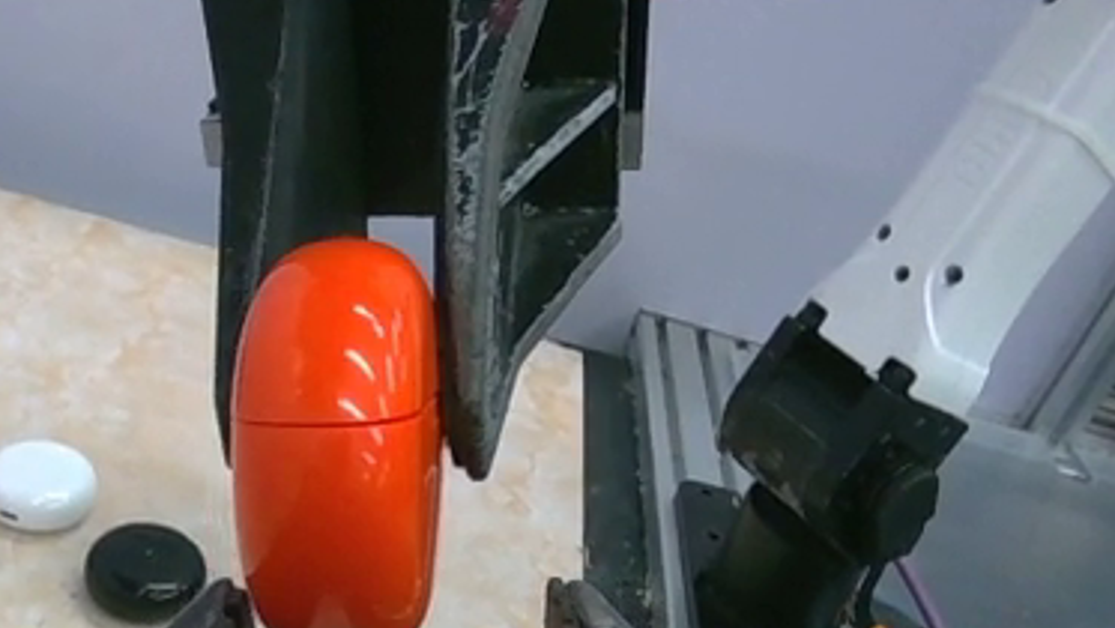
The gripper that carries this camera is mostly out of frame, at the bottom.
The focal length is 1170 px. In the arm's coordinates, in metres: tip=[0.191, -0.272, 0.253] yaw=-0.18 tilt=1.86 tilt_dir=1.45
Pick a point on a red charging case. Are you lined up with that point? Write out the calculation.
Red charging case: at (336, 453)
Going straight down, the gripper lands at: (402, 609)
Error right in the image ≈ -0.013 m
Error up in the image ≈ -0.019 m (measured in the arm's xy plane; from this camera angle, the point appears above the landing spot)
Image right, in the arm's axes = (cos(yaw), sin(yaw)) = (cos(-0.18), sin(-0.18)) = (0.984, -0.179)
Image up, in the arm's axes = (-sin(yaw), cos(yaw)) = (0.179, 0.984)
Move = error right × image right + error up × image up = -0.013 × (0.984, -0.179) + (-0.019) × (0.179, 0.984) = (-0.016, -0.016) m
Goal = tip + move = (0.191, -0.272) + (-0.016, -0.016) = (0.175, -0.288) m
Length of the move = √((-0.016)² + (-0.016)²) = 0.023 m
Lined up (within 0.02 m)? 0.023 ≥ 0.02, so no
